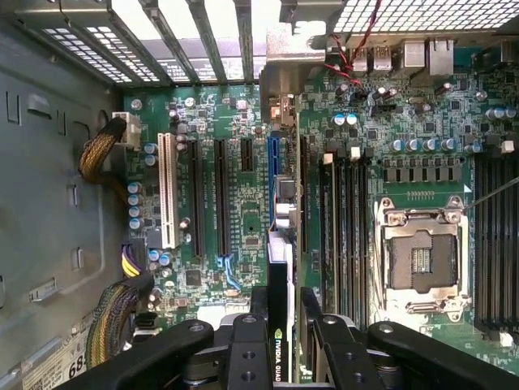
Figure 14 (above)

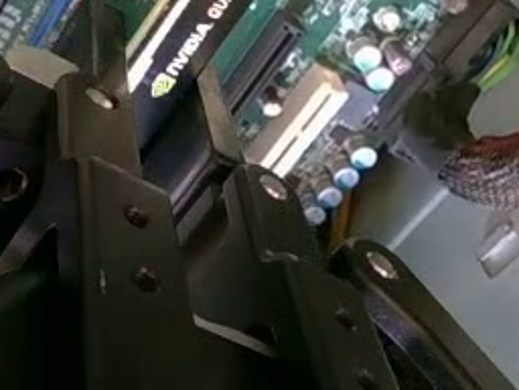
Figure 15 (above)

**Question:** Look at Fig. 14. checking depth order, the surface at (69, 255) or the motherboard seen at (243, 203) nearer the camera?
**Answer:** surface at (69, 255)

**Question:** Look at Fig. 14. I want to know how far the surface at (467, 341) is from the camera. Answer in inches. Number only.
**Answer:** 10.2

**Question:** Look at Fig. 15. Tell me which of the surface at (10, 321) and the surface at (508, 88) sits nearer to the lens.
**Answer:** surface at (10, 321)

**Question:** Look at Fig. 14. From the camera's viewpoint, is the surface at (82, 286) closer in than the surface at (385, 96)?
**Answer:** yep

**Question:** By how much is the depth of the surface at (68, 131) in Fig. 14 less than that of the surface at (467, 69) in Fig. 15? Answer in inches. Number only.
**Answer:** 1.8

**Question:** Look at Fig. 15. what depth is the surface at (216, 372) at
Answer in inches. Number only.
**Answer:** 3.4

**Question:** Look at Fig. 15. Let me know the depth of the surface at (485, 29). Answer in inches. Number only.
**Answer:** 9.2

